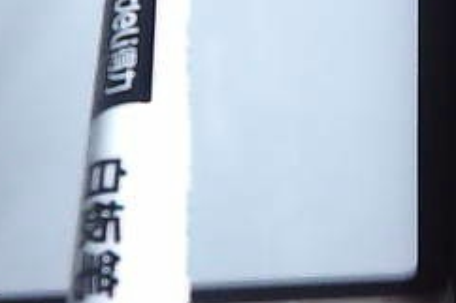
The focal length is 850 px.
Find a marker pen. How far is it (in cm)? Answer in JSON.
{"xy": [129, 292], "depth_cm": 9.9}
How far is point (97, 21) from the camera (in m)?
0.408
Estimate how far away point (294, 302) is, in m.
0.495
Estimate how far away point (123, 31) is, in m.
0.135
